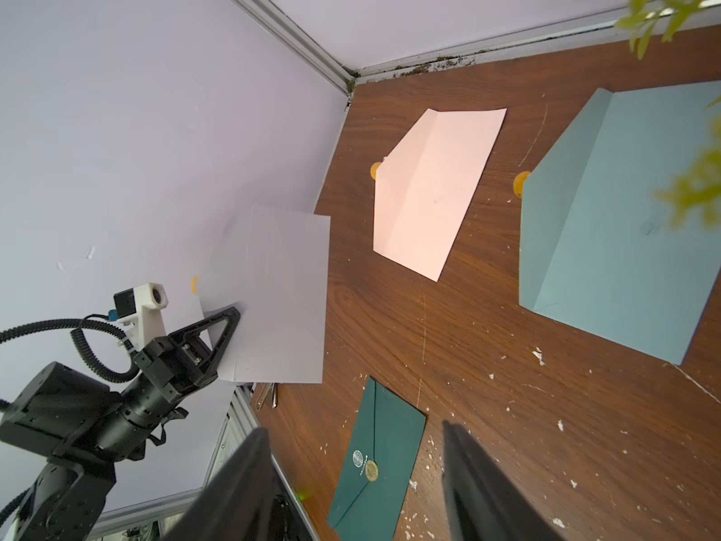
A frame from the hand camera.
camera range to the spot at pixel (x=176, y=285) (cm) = 58.6
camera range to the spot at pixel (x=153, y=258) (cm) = 54.7
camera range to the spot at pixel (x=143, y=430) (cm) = 31.1
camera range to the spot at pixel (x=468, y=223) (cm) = 41.9
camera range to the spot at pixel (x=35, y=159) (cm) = 41.6
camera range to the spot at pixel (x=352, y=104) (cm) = 70.3
